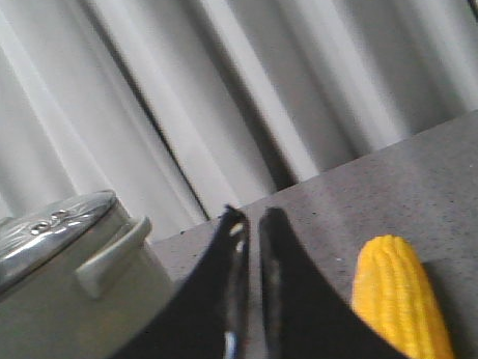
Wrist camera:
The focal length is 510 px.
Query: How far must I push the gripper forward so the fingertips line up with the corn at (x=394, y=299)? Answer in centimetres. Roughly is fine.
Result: Approx. 12 cm
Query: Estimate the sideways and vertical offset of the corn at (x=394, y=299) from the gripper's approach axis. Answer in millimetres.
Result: 80 mm right; 125 mm down
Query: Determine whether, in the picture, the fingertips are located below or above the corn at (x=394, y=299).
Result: Above
